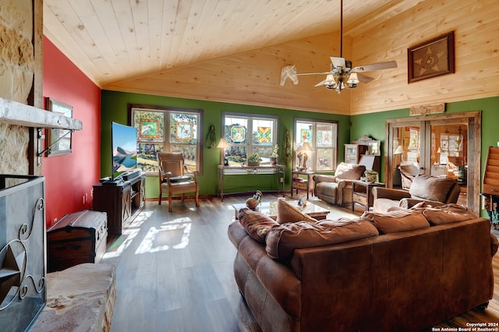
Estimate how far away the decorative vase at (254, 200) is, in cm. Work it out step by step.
Edge pixels: (260, 191), (248, 208)
Actual size: about 22.3 cm
Size in the image = sqrt((260 - 248)^2 + (208 - 191)^2) = 21 px
Focal length: about 240 px
Depth = focal length * actual size / size in the image = 240 * 22.3 / 21 = 254.9 cm
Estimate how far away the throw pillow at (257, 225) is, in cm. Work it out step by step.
Edge pixels: (238, 213), (268, 232)
Actual size: about 26.7 cm
Size in the image = sqrt((268 - 238)^2 + (232 - 213)^2) = 36 px
Depth = focal length * actual size / size in the image = 240 * 26.7 / 36 = 178.0 cm
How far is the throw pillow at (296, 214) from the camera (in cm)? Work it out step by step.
Edge pixels: (276, 220), (316, 220)
Actual size: about 31.0 cm
Size in the image = 316 - 276 = 40 px
Depth = focal length * actual size / size in the image = 240 * 31.0 / 40 = 186.0 cm
